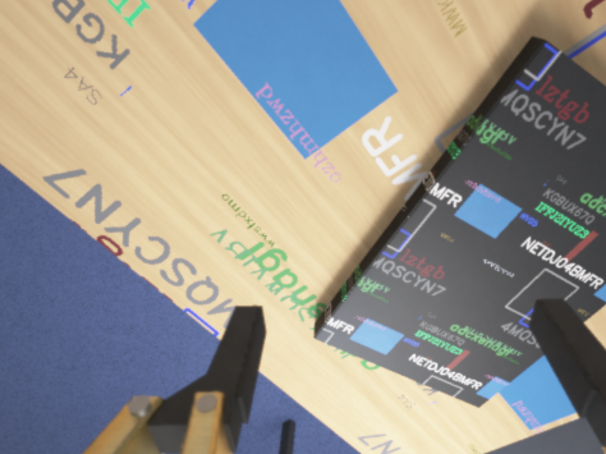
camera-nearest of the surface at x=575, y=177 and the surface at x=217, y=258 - The surface at x=575, y=177
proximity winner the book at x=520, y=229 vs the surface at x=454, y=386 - The book at x=520, y=229
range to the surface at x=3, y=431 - 1835 millimetres
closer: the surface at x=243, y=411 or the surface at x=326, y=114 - The surface at x=243, y=411
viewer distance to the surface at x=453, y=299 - 253 millimetres
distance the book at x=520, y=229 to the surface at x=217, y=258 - 186 millimetres
